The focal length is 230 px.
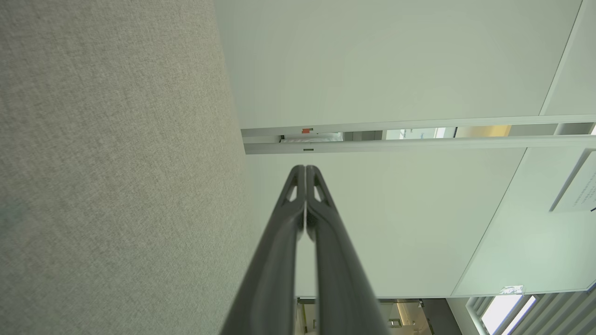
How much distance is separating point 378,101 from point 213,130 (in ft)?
1.801

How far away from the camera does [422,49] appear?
61.8cm

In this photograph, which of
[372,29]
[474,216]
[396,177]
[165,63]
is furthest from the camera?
[474,216]

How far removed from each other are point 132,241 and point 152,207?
0.105ft

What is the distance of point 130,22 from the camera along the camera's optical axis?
0.574 feet

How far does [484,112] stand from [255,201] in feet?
2.780

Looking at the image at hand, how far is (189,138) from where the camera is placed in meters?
0.254

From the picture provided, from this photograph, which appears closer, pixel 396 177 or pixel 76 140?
pixel 76 140

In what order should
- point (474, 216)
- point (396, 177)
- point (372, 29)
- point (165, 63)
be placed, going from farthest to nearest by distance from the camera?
point (474, 216) > point (396, 177) > point (372, 29) > point (165, 63)

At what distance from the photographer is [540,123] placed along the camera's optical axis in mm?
708

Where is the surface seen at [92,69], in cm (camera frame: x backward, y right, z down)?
(-14.4, -13.7, -6.1)

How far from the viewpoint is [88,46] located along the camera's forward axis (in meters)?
0.141

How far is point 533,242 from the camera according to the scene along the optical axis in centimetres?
98.3

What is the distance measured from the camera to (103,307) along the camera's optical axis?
148mm

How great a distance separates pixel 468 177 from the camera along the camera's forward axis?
813 mm

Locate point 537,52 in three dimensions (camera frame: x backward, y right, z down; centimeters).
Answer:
(-59.9, 67.8, -30.4)

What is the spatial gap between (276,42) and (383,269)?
1.080 meters

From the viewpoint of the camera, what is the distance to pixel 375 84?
2.207 feet

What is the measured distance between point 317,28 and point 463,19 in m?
0.387

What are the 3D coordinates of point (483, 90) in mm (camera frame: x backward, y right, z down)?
(-661, 559, -211)

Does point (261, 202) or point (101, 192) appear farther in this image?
point (261, 202)

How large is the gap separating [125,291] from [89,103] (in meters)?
0.140

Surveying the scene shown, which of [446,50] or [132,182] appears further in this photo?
[446,50]
